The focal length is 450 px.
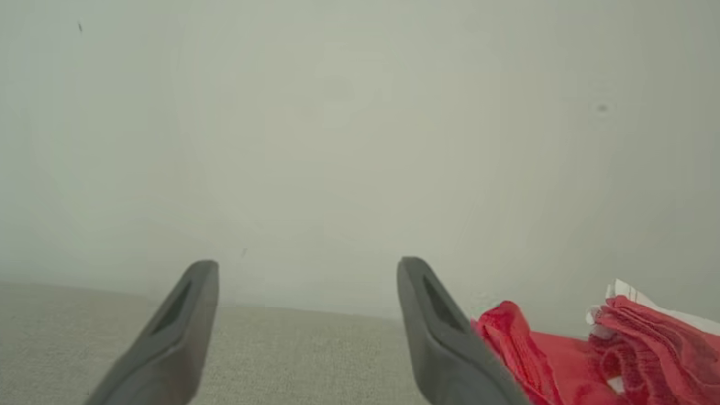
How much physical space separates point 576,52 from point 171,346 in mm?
535

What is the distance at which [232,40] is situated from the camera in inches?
19.96

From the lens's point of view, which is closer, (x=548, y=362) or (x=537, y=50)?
(x=548, y=362)

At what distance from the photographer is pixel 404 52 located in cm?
51.3

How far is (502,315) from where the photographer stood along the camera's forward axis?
37.1cm

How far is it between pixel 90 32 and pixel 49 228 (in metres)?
0.248

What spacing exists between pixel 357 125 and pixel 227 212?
18.9 cm

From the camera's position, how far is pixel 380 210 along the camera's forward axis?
55.3cm

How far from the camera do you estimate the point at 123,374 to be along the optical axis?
71 mm

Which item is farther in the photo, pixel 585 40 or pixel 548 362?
pixel 585 40

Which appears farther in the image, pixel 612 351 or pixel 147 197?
pixel 147 197

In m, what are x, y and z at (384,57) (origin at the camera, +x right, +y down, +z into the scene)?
(0.025, -0.156, 0.514)

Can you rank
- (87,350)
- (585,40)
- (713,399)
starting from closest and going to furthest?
(713,399), (87,350), (585,40)

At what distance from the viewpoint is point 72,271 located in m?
0.561

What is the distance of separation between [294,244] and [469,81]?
10.76 inches

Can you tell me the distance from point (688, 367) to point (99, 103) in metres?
0.595

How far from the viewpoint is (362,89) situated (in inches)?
20.52

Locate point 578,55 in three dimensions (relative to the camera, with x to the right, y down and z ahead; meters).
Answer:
(0.227, -0.153, 0.510)

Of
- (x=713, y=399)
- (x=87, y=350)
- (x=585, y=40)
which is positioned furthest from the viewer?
(x=585, y=40)

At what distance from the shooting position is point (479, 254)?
566 millimetres

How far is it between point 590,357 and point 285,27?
1.408ft

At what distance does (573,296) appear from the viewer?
0.578 meters

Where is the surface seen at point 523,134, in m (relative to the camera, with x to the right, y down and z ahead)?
(0.181, -0.075, 0.532)
